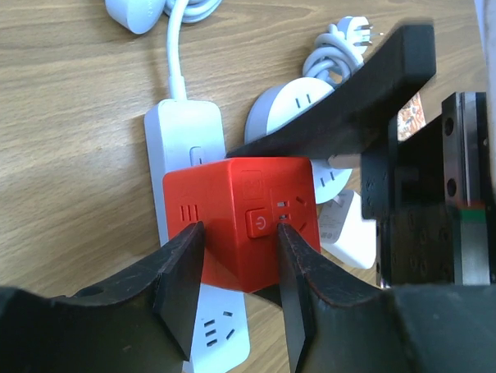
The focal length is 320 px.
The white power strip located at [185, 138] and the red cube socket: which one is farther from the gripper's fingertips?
the white power strip
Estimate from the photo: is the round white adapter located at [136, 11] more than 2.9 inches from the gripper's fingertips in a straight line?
yes
